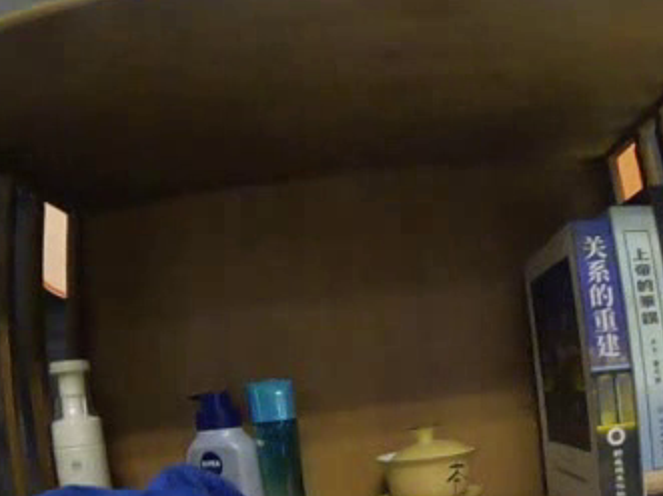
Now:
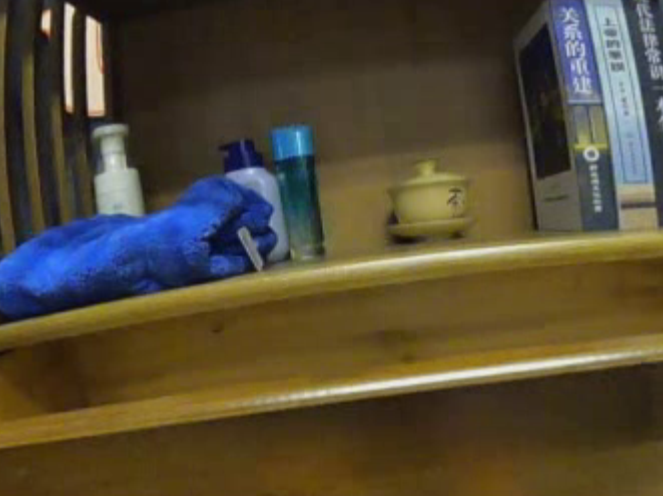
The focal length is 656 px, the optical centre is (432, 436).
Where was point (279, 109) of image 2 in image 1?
[259, 340]
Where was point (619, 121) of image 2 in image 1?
[650, 390]
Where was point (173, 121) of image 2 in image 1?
[141, 347]
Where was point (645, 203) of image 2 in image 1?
out of view
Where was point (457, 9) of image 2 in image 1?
[461, 219]
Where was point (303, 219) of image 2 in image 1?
out of view
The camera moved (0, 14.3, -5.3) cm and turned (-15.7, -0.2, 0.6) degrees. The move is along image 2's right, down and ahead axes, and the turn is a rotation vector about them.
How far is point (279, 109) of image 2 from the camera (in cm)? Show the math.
Match in image 1: (259, 340)
Lens distortion: too large to triangulate
Depth ~ 62.5 cm
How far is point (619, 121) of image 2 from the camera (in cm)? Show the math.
Match in image 1: (650, 390)
Lens distortion: too large to triangulate
Depth ~ 47.7 cm
